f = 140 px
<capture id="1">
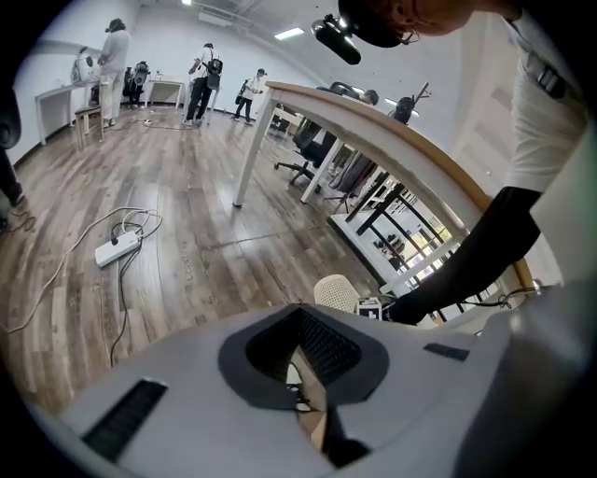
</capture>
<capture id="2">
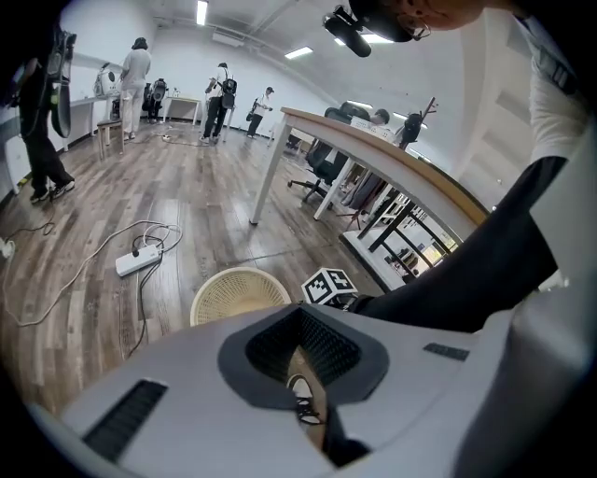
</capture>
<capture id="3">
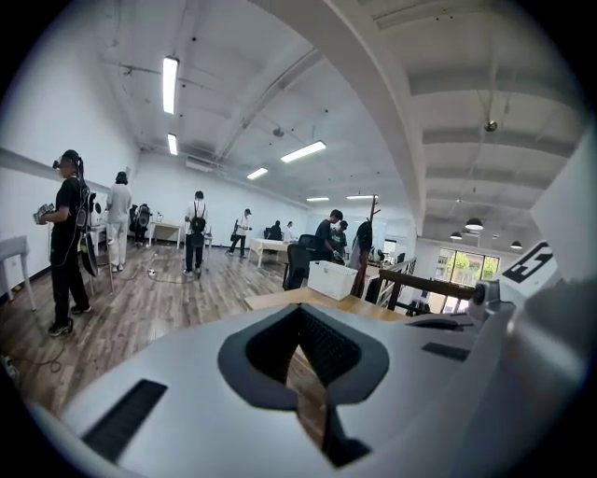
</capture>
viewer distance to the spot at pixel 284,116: 2.63 m.
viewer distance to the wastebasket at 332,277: 1.03 m.
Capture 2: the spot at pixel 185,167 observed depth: 1.18 m.
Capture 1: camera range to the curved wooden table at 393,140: 0.26 m.
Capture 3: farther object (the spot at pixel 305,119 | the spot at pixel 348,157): The spot at pixel 348,157.
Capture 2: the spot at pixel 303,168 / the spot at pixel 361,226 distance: 2.11 m.
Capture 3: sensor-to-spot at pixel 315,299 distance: 0.95 m.
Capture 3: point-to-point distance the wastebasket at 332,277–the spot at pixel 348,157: 4.24 m.
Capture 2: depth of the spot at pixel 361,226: 1.97 m.
